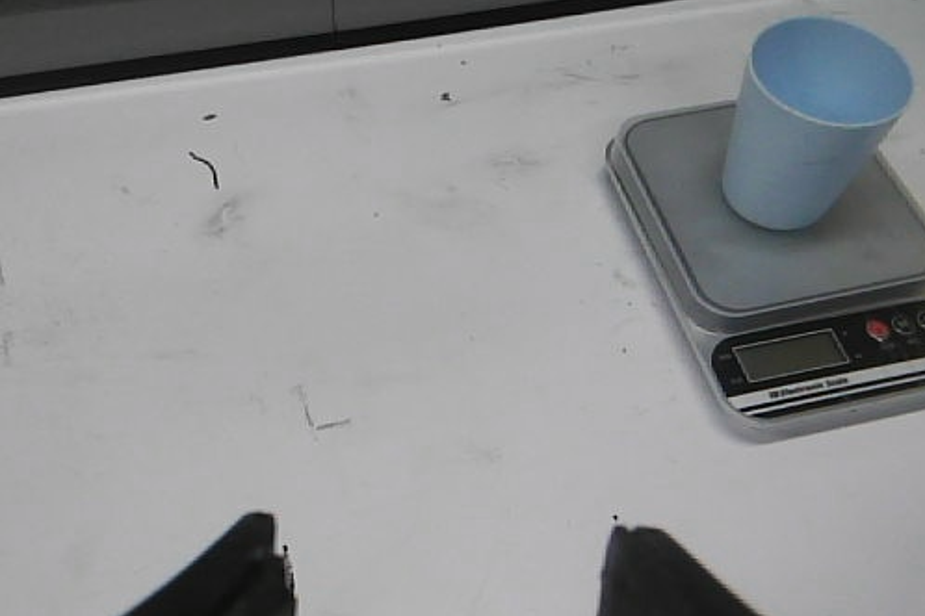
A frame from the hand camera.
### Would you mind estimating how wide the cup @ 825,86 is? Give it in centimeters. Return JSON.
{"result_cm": 6.5}

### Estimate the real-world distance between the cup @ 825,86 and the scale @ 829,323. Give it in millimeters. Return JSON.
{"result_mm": 117}

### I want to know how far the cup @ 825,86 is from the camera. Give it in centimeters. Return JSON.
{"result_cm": 45.3}

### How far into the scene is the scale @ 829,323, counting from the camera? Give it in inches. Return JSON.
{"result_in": 18.3}

